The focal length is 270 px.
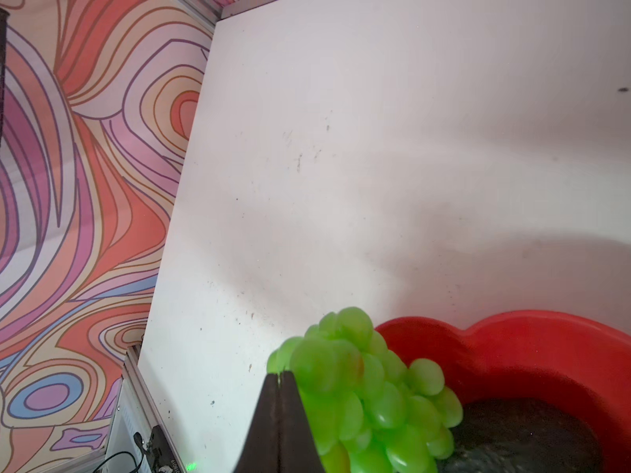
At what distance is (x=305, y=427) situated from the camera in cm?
6.8

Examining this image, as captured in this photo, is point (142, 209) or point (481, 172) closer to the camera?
point (481, 172)

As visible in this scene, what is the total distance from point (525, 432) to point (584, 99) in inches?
7.66

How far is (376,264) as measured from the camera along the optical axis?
263 millimetres

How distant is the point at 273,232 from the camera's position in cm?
34.6

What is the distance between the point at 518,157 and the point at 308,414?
0.217 meters

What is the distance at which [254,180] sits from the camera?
1.241ft

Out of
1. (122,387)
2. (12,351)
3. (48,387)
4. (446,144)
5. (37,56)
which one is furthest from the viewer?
(122,387)

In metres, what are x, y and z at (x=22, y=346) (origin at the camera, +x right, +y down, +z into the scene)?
(-0.565, 0.199, 0.440)

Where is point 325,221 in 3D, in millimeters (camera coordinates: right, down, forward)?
(9, -16, 301)

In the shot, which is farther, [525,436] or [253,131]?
[253,131]

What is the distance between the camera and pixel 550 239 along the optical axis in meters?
0.198

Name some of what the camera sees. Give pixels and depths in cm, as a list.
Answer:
- red flower-shaped fruit bowl [552,360]: 16.7 cm

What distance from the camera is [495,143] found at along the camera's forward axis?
0.220 metres

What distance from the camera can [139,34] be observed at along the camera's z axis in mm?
441

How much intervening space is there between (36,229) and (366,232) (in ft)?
1.845

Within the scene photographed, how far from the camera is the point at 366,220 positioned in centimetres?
27.3

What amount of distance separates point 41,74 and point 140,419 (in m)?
0.625
